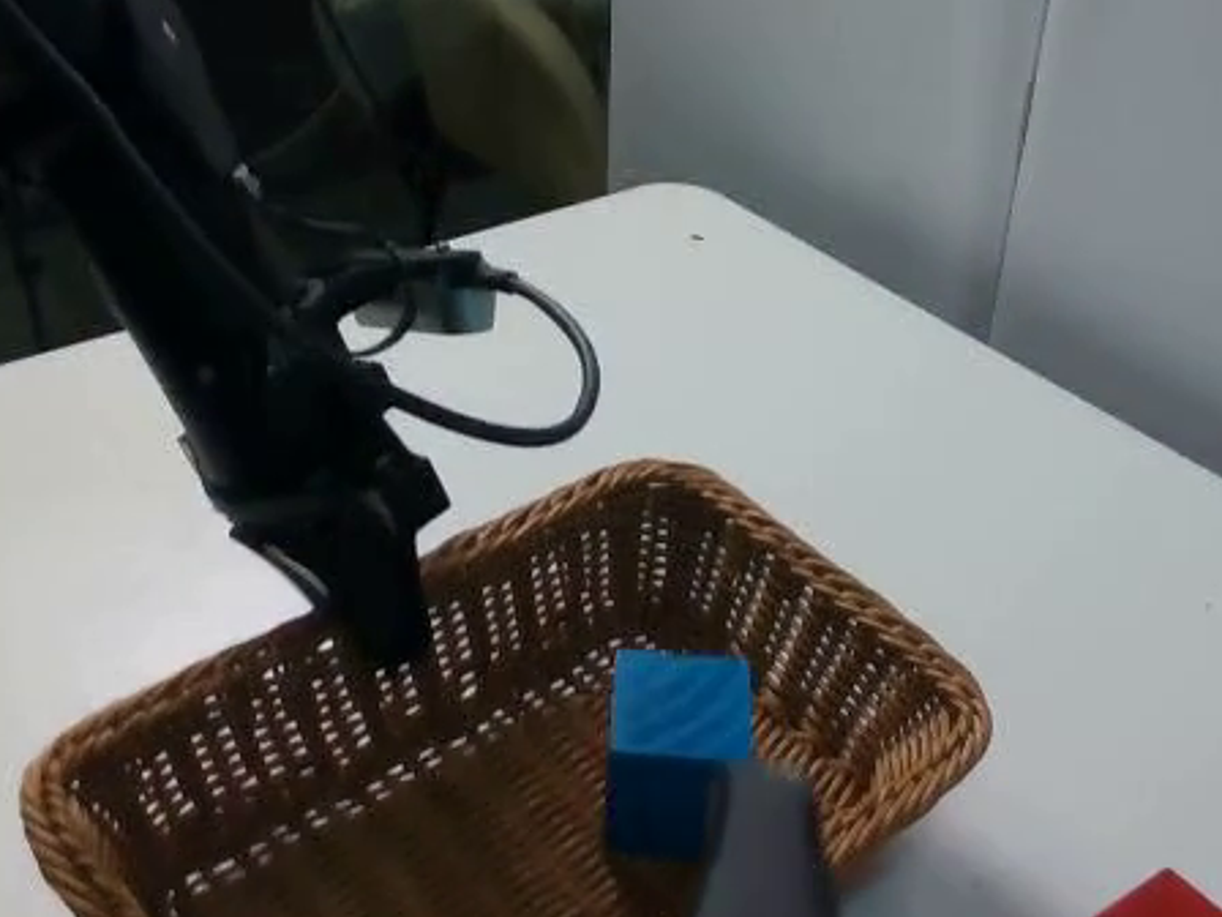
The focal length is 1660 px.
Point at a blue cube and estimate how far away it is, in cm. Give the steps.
Position in the image: (680, 708)
Edges: (671, 857), (684, 655)
Size in pixels = sqrt((684 - 671)^2 + (857 - 655)^2) = 202 px
Actual size ≈ 7.1 cm
Distance from the camera = focal length * actual size / size in pixels = 1660 * 7.1 / 202 = 58.3 cm
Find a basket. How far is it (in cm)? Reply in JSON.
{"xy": [304, 844], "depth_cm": 60.0}
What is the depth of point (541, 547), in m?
0.665
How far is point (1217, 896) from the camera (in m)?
0.612
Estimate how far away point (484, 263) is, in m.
0.611
